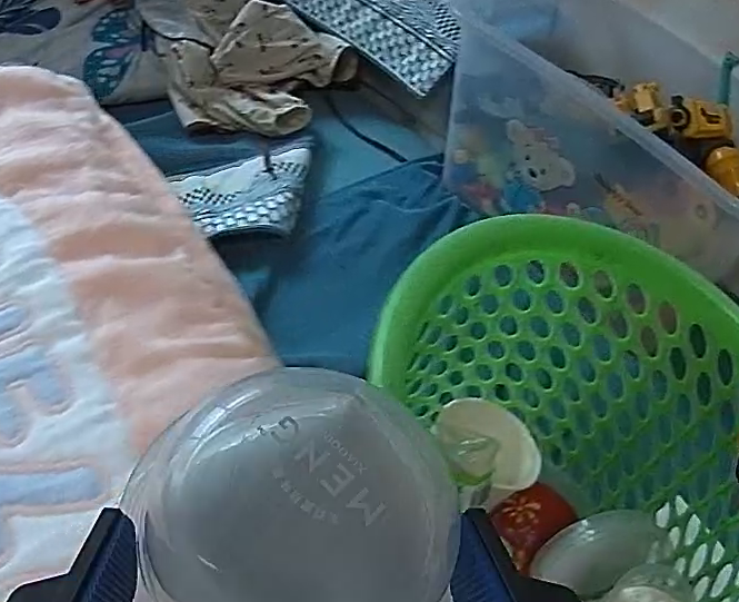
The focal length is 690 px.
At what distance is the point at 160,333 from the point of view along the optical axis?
0.267 metres

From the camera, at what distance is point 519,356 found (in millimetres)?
405

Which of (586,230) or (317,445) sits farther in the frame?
(586,230)

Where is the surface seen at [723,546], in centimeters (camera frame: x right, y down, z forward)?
(21.1, 13.7, 34.3)

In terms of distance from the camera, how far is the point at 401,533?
134 millimetres

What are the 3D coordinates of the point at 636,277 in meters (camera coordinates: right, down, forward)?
(0.151, -0.015, 0.366)

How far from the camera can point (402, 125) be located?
0.958 metres

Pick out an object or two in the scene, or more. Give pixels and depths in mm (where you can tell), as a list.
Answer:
- clear plastic dome lid (278,594)
- basket (512,238): 336 mm

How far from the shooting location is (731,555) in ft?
1.096

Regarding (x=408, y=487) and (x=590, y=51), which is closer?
(x=408, y=487)

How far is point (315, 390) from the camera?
0.149 m

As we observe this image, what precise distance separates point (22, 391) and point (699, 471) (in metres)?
0.371

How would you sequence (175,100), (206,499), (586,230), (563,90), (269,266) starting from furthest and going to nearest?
(175,100) > (269,266) > (563,90) > (586,230) > (206,499)

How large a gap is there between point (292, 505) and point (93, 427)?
0.435 ft

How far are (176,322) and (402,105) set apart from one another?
75.0 centimetres

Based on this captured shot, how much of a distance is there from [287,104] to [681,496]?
0.702 metres

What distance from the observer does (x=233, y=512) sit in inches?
5.06

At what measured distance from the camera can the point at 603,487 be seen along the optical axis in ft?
1.426
